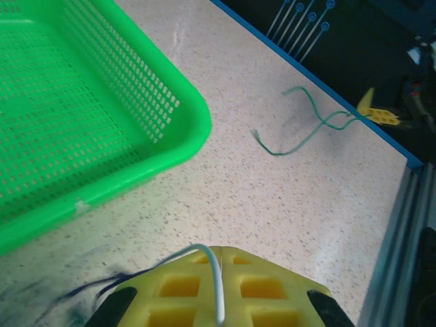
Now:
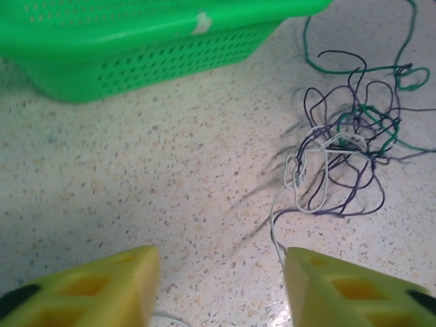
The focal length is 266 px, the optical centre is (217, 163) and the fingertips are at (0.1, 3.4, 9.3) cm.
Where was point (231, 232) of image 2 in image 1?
out of view
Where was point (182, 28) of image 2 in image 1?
[64, 217]
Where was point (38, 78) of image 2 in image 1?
out of view
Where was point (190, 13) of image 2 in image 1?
[69, 202]
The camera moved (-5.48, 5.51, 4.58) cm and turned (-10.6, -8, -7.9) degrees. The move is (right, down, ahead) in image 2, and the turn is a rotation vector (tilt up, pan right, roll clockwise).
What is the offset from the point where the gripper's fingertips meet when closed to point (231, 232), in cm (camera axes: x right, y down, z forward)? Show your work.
In image 1: out of view, so can't triangulate
Depth by eye ≈ 19.6 cm
Right of the camera = (x - centre x) × depth / focal length = (231 - 217) × 19.6 / 266 = 1.0 cm
Down from the camera = (y - centre y) × depth / focal length = (232 - 163) × 19.6 / 266 = 5.1 cm
Offset = (right, down, depth) - fingertips = (1.0, 5.1, 19.6) - (0.1, 3.4, 9.3) = (0.9, 1.7, 10.3) cm
Would the fingertips close on that exact spot? no
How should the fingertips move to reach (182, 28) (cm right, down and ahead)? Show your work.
In image 1: (64, 217)
Lens distortion: small
Without the rotation = (64, 217) rotated by (10.6, 8, 7.9) degrees = (109, 148)
Parallax in y = 148 - 28 = 120 px
Pixels from centre = 148 - 163 = -15 px
Depth = (focal length × move down - pixels from centre × move ahead) / parallax = (266 × 5.51 - (-15) × 4.58) / 120 = (1465.66 - (-68.7)) / 120 = 1534.36 / 120 = 12.8 cm
Right of the camera = (x - centre x) × depth / focal length = (182 - 217) × 12.8 / 266 = -1.7 cm
Down from the camera = (y - centre y) × depth / focal length = (28 - 163) × 12.8 / 266 = -6.5 cm
Offset = (right, down, depth) - fingertips = (-1.7, -6.5, 12.8) - (0.1, 3.4, 9.3) = (-1.8, -9.9, 3.5) cm
Would the fingertips close on that exact spot? no
